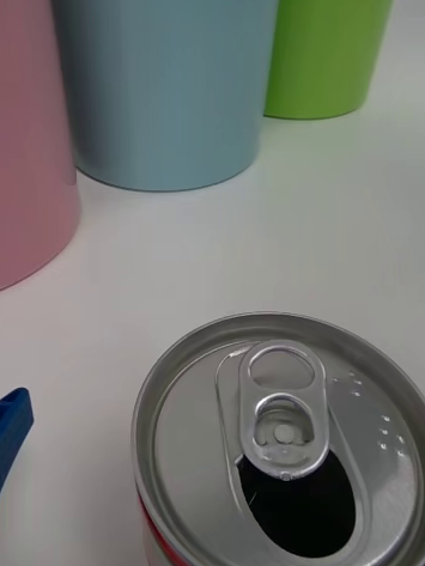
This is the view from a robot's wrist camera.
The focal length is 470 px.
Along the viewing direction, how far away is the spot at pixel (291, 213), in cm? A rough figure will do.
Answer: 30 cm
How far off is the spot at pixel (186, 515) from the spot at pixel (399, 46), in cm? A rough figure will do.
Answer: 63 cm
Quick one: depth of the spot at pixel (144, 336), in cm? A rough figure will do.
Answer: 23 cm
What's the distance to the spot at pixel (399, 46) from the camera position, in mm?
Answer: 568 mm
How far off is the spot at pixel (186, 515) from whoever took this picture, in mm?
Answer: 74 mm
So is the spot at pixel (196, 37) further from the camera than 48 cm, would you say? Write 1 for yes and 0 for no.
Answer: 0
